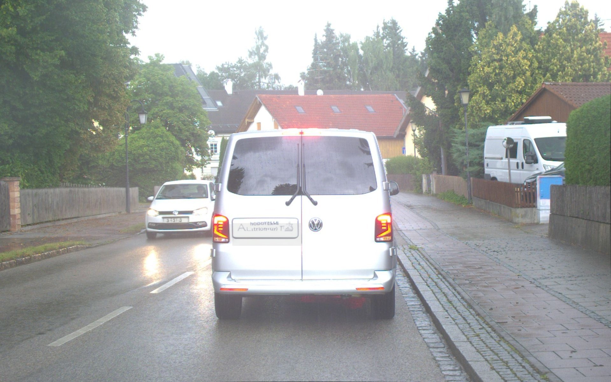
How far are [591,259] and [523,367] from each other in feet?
29.9

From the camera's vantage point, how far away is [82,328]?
10874mm

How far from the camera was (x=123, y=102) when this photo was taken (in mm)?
35489

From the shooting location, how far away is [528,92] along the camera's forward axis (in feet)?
138

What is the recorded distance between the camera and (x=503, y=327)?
33.1 feet

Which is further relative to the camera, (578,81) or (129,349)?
(578,81)

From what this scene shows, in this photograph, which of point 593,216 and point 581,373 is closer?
point 581,373

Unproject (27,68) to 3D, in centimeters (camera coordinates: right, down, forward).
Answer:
(-820, -350, 3245)

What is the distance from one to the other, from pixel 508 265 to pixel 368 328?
658 centimetres

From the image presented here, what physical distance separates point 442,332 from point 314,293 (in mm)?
1318

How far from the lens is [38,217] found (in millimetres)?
30648

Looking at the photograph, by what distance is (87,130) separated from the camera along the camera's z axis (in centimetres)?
3567

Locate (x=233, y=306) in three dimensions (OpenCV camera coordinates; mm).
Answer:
(-663, 1125, 10362)

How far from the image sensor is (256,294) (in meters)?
10.4

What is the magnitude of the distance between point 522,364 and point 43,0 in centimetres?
2351

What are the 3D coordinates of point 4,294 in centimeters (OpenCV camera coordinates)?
(-382, 137, 1398)

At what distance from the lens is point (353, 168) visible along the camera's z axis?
10.4 meters

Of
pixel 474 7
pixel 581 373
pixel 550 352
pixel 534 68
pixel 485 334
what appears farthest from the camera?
pixel 474 7

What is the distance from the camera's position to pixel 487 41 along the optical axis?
44.4 meters

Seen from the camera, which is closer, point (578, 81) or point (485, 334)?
point (485, 334)

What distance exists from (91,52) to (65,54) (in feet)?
11.1

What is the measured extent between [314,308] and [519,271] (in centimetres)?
564

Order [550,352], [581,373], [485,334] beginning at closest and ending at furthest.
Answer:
[581,373]
[550,352]
[485,334]
